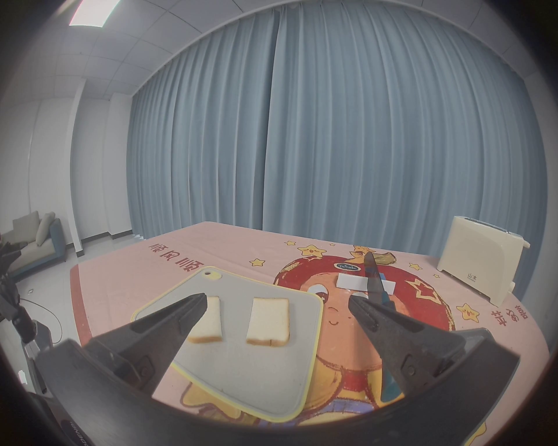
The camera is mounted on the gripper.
**Question:** distance from camera to point (237, 95) in meters? Digits only.
**Answer:** 0.98

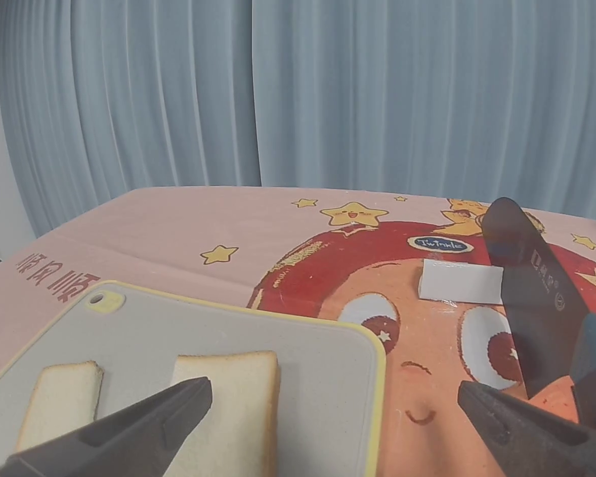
**Question:** distance from camera to point (295, 48) in meters? Digits only.
**Answer:** 0.77

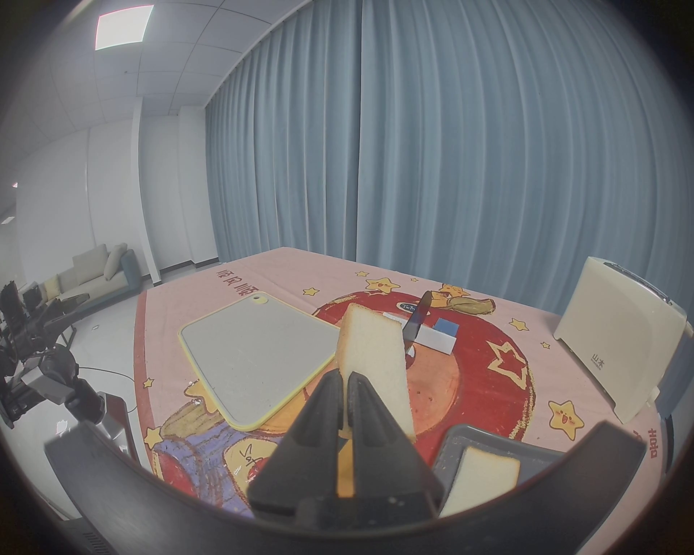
**Question:** distance from camera to point (238, 169) in meters? Digits only.
**Answer:** 1.78

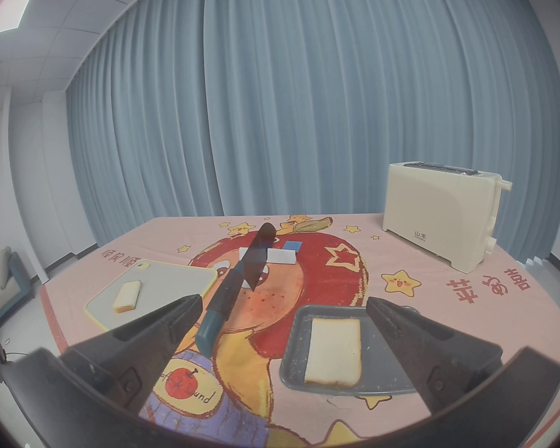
**Question:** distance from camera to point (256, 84) in meters? Digits only.
**Answer:** 0.83

